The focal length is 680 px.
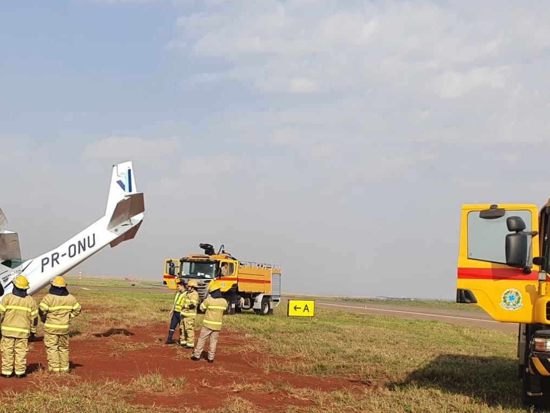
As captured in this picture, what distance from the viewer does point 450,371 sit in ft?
44.8

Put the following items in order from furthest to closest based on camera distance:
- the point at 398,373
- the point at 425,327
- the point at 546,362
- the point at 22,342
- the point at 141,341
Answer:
1. the point at 425,327
2. the point at 141,341
3. the point at 398,373
4. the point at 22,342
5. the point at 546,362

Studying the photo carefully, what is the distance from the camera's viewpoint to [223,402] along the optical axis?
9873mm

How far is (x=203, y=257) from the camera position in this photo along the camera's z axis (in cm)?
2896

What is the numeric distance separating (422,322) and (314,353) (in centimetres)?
1551

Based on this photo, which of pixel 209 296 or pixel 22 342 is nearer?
pixel 22 342

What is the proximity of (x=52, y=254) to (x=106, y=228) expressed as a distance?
1.51 meters

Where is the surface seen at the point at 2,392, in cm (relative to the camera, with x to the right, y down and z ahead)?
(-400, 273, 962)

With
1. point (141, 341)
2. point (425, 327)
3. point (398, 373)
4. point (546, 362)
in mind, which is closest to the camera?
point (546, 362)

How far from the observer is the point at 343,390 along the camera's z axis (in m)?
11.2

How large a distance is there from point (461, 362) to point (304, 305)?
48.7ft

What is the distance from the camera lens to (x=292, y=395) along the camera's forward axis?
10.7m

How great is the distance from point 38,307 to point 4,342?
2.80 ft

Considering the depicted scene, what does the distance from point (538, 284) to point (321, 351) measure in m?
7.90

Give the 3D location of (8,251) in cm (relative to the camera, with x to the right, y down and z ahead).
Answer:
(-607, 104, 1492)

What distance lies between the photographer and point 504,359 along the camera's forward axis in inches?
681

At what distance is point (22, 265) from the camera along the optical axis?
608 inches

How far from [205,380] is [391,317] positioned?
23.0m

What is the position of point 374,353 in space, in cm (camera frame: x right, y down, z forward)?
(228, 342, 1620)

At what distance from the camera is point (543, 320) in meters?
8.82

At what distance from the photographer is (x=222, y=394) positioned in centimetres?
1063

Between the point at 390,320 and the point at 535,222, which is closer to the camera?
the point at 535,222

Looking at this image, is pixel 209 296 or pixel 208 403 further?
pixel 209 296
